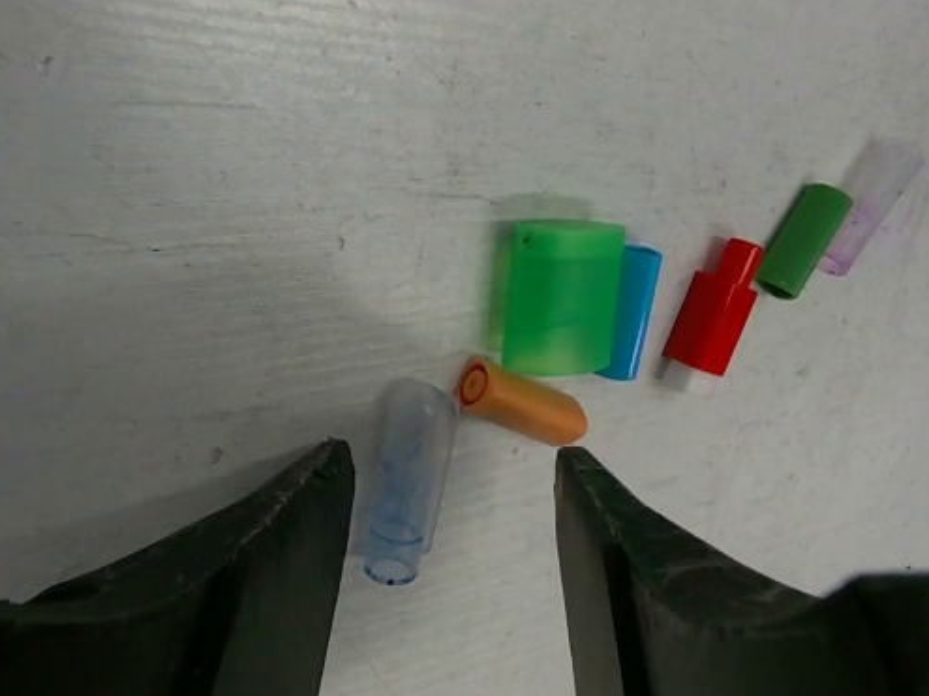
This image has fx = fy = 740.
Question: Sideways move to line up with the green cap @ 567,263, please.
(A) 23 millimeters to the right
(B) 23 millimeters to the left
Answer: A

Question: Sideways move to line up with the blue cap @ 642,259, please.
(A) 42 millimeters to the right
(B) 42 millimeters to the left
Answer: A

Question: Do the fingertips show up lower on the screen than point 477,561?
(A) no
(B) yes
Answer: A

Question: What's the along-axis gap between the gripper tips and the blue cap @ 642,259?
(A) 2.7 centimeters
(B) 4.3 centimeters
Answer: B

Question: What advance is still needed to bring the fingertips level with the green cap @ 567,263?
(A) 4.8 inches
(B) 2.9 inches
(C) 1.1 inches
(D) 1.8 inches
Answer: C

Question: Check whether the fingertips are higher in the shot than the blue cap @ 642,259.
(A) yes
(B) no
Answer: B

